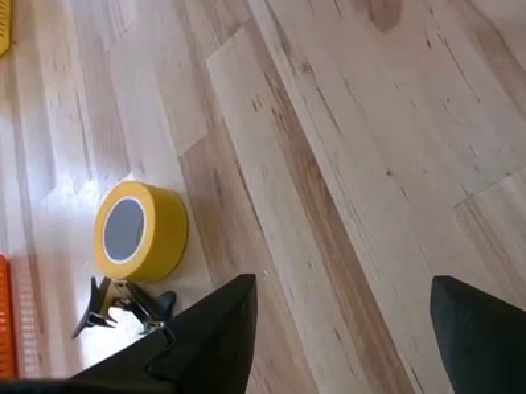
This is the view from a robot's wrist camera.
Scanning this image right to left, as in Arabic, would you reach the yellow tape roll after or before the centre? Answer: after
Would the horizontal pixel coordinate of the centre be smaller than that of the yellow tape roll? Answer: no
